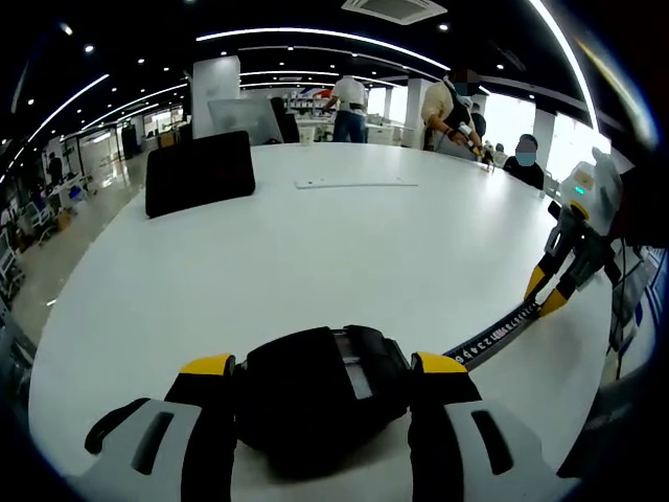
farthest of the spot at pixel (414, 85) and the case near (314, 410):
The spot at pixel (414, 85).
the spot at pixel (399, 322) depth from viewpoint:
0.2 m.
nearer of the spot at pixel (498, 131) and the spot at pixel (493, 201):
The spot at pixel (493, 201).
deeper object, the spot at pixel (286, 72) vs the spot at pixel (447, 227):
The spot at pixel (286, 72).
